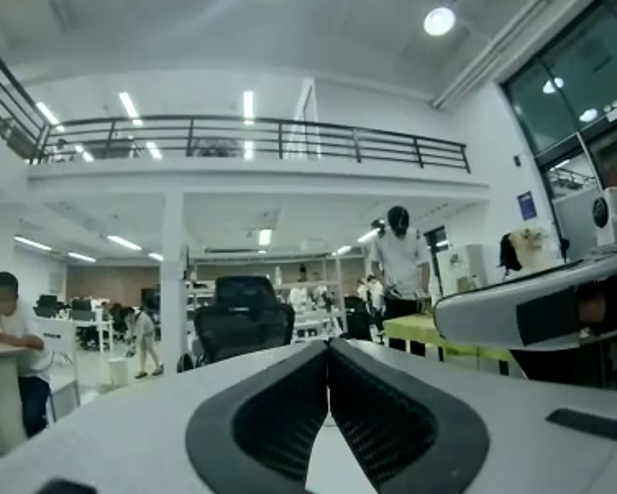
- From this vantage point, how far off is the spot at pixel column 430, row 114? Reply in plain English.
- The estimated depth of the spot at pixel column 430, row 114 from the camera is 491.8 cm.
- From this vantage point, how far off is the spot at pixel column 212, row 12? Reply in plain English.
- The estimated depth of the spot at pixel column 212, row 12 from the camera is 318.3 cm.
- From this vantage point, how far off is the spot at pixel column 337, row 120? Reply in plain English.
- The estimated depth of the spot at pixel column 337, row 120 from the camera is 420.7 cm.
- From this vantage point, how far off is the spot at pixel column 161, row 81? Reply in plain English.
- The estimated depth of the spot at pixel column 161, row 81 from the camera is 429.4 cm.
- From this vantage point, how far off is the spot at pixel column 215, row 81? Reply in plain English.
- The estimated depth of the spot at pixel column 215, row 81 from the camera is 457.7 cm.
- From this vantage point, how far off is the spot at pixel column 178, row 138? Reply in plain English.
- The estimated depth of the spot at pixel column 178, row 138 from the camera is 342.1 cm.
